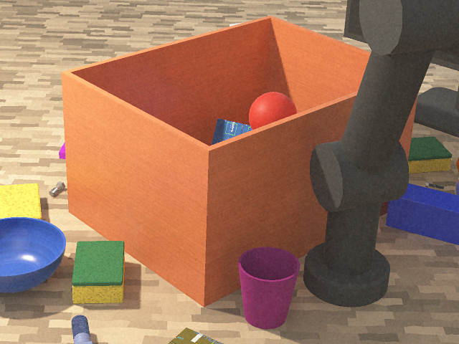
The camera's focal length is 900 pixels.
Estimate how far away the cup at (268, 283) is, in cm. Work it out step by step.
Physical size ≈ 9.9 cm
Endpoints: (268, 246), (268, 328)
Apparent size = 328 - 246 = 82 px
Distance = focal length · physical size / apparent size = 900 · 9.9 / 82 = 108.7 cm
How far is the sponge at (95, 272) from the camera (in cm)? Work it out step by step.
Physical size ≈ 6.2 cm
Endpoints: (73, 272), (123, 272)
Apparent size = 123 - 73 = 50 px
Distance = focal length · physical size / apparent size = 900 · 6.2 / 50 = 111.6 cm
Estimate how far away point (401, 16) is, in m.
0.89
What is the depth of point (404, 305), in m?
1.15
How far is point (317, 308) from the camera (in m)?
1.14
